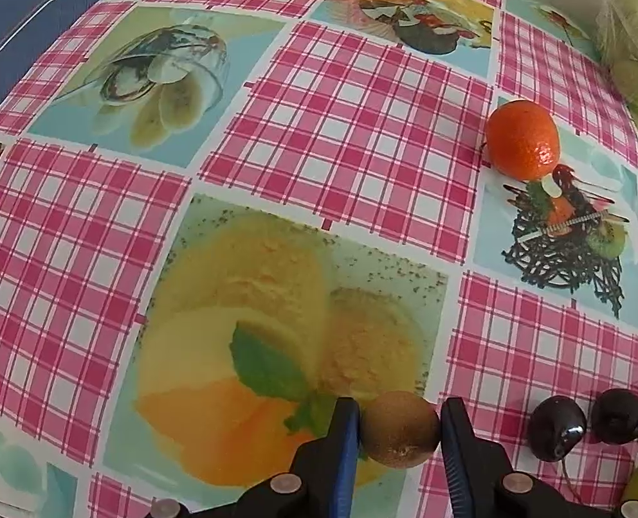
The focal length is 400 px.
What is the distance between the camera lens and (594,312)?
0.527ft

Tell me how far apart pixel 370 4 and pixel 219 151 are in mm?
155

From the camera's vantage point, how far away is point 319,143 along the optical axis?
0.178 metres

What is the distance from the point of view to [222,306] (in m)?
0.147

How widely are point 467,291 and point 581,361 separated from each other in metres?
0.068

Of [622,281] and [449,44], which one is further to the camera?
[449,44]

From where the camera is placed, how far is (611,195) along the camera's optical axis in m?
0.191

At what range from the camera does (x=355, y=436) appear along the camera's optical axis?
0.339ft

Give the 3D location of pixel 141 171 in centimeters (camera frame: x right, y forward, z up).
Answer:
(-8.2, 16.5, 4.1)

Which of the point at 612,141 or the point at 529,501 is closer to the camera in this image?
the point at 529,501

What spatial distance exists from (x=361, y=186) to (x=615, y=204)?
0.525 ft

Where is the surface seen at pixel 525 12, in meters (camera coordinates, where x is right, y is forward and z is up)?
(0.163, 0.263, 0.225)

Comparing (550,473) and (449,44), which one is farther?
(449,44)

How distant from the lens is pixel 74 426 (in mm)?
124

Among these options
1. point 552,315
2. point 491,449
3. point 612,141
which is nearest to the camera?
point 491,449

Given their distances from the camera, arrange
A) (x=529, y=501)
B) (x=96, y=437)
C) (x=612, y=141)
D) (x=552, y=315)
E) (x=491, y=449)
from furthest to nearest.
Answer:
(x=612, y=141)
(x=552, y=315)
(x=96, y=437)
(x=491, y=449)
(x=529, y=501)

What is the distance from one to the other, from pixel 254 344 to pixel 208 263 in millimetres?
37

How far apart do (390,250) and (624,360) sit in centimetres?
13.7

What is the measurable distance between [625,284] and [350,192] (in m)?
0.159

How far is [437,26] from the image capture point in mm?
225

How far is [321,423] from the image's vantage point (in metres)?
0.134

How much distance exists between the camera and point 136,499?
0.116 m

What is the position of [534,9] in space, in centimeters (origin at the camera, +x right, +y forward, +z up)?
(17.8, 26.9, 23.9)
